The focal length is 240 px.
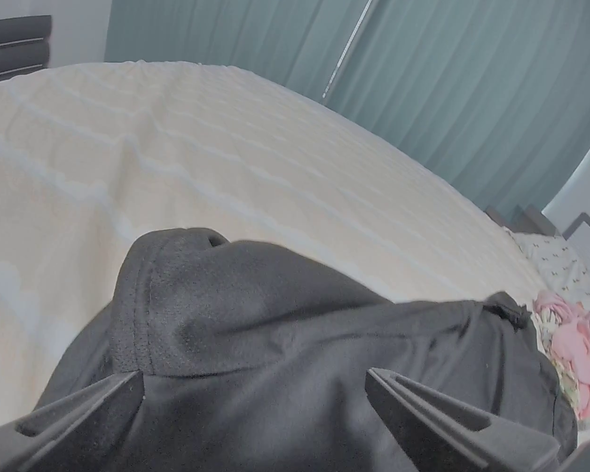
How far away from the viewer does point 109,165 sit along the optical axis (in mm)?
153

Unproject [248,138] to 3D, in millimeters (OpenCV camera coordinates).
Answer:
(-60, -133, 318)

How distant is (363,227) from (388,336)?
144 millimetres

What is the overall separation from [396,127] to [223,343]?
5.055ft

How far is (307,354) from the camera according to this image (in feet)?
0.372

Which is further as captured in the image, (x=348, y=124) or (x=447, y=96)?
(x=447, y=96)

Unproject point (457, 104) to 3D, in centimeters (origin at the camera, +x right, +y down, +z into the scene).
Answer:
(93.1, -73.7, 118.6)

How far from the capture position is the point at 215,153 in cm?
24.5

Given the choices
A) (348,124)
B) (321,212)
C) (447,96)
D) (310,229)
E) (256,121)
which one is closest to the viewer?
(310,229)

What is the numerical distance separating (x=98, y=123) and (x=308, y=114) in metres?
0.588

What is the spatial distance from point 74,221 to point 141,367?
101mm

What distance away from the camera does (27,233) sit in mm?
87

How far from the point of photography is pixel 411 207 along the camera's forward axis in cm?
43.1

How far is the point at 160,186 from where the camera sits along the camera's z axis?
16.6cm

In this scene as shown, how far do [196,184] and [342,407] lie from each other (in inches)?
7.31

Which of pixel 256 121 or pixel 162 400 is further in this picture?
pixel 256 121

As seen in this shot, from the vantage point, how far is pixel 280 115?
0.509 metres

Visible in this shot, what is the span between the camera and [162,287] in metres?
0.086

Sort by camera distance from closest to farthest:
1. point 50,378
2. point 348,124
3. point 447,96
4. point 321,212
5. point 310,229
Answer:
point 50,378, point 310,229, point 321,212, point 348,124, point 447,96

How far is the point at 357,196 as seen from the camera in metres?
0.334

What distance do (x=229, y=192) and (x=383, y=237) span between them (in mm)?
177

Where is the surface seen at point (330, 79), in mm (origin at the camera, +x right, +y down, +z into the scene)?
(218, -863, 1241)

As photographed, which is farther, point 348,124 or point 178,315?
point 348,124
